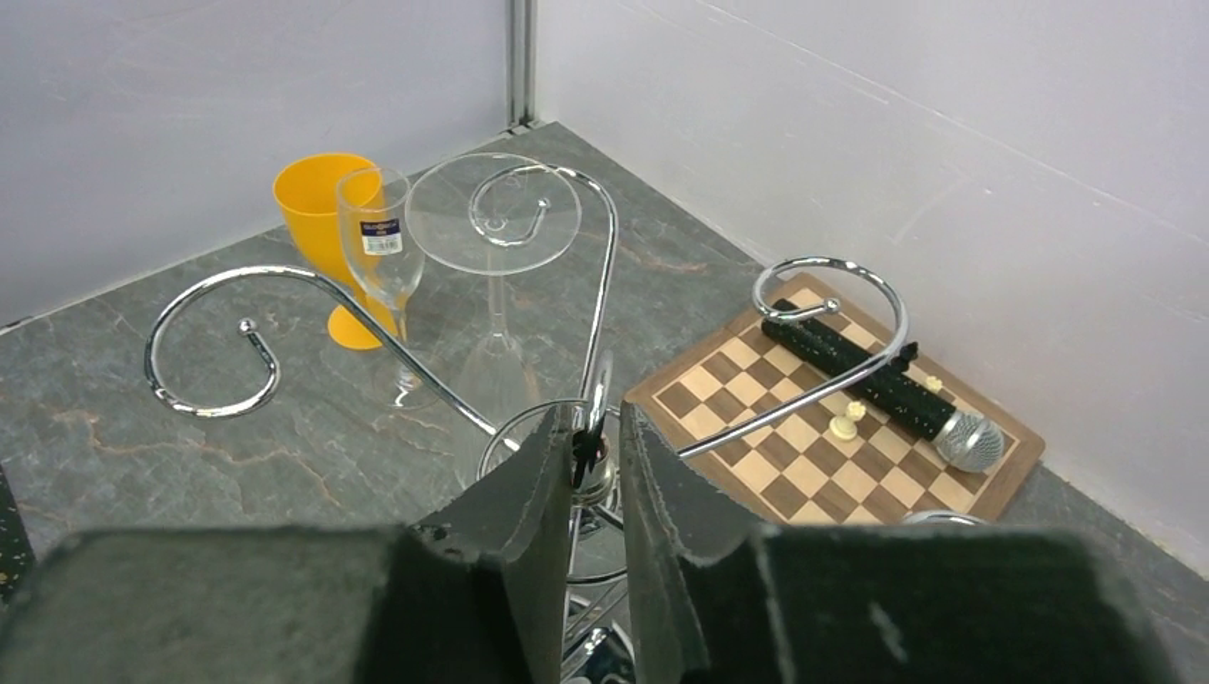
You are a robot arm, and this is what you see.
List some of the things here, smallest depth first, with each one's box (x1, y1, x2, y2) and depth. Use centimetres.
clear wine glass: [336, 167, 435, 409], 42.2 cm
yellow plastic goblet: [272, 152, 395, 351], 50.1 cm
black microphone: [761, 299, 1005, 472], 50.9 cm
wooden chessboard: [627, 275, 1044, 524], 52.4 cm
white chess piece: [830, 402, 867, 442], 54.9 cm

